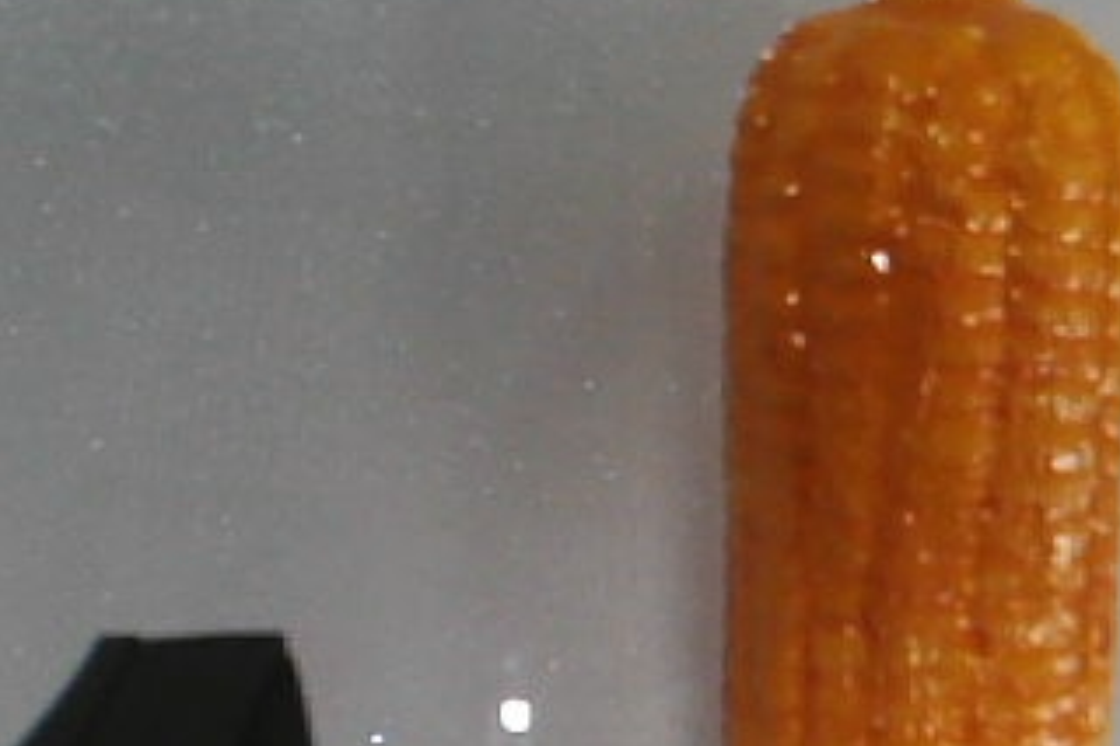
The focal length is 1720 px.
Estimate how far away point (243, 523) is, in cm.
20.3
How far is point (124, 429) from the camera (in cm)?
20.2
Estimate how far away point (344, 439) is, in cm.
20.3
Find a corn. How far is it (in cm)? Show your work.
Location: (936, 166)
Opposite edges: (729, 567), (1118, 567)
Size in the image = 1118 - 729 = 389 px
True size ≈ 3.9 cm
Distance = focal length · true size / size in the image = 1720 · 3.9 / 389 = 17.2 cm
